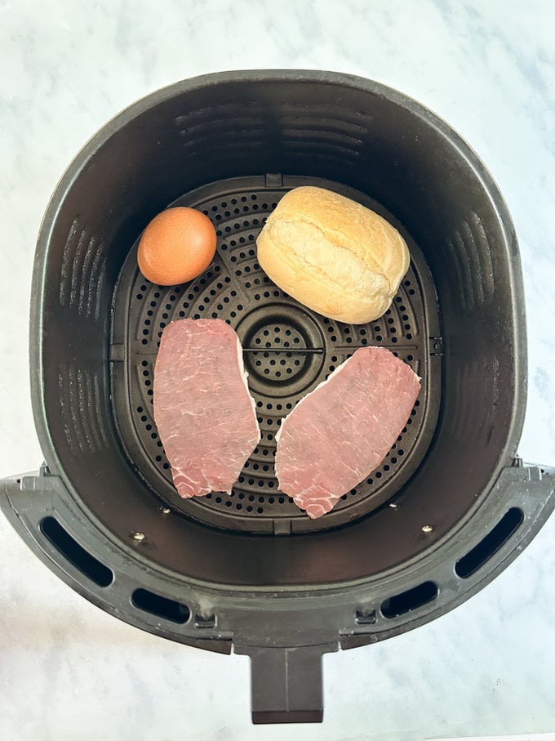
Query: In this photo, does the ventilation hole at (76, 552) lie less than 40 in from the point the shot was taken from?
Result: Yes.
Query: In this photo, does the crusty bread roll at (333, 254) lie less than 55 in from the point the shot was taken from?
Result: Yes.
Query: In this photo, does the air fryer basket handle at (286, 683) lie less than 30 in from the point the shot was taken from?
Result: Yes.
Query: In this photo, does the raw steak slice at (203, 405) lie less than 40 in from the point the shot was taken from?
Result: Yes.
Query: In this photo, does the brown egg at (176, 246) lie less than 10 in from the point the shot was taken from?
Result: No.
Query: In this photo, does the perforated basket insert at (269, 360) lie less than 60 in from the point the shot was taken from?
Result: Yes.
